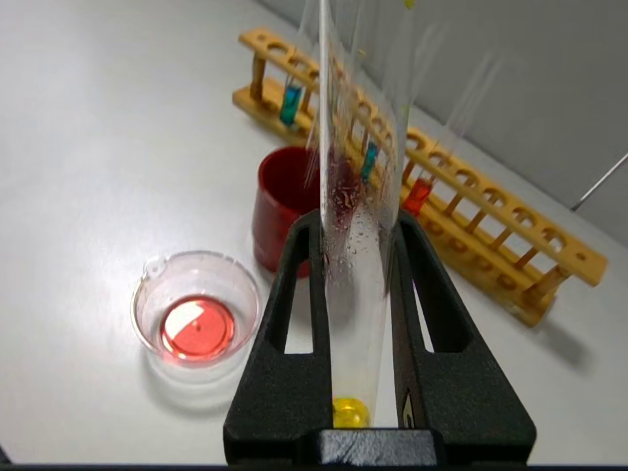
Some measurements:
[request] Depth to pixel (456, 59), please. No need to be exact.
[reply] roughly 54 cm
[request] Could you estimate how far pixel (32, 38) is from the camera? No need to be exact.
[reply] roughly 50 cm
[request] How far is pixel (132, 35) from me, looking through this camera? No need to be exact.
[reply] roughly 56 cm
